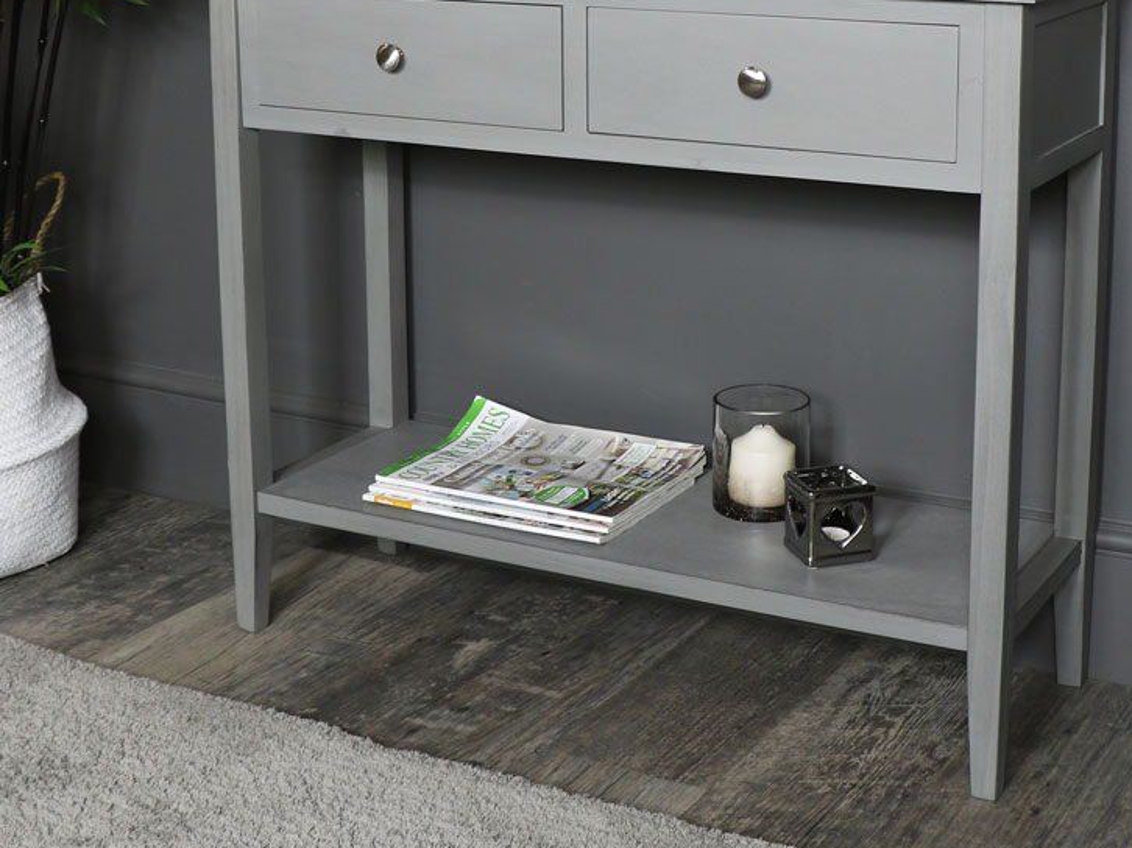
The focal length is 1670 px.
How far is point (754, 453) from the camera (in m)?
2.127
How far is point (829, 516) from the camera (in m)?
2.008
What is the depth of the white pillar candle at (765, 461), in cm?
211.9
